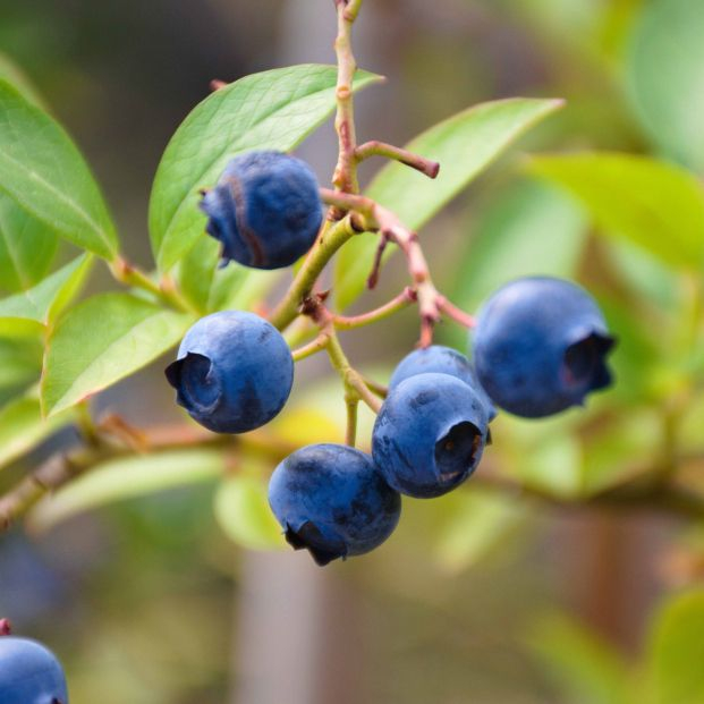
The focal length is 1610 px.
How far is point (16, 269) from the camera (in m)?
0.198
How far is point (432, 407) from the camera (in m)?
0.166
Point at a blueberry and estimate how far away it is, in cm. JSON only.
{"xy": [541, 346], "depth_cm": 17.4}
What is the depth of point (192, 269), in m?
0.198
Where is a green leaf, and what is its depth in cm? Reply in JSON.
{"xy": [229, 136], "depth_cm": 17.7}
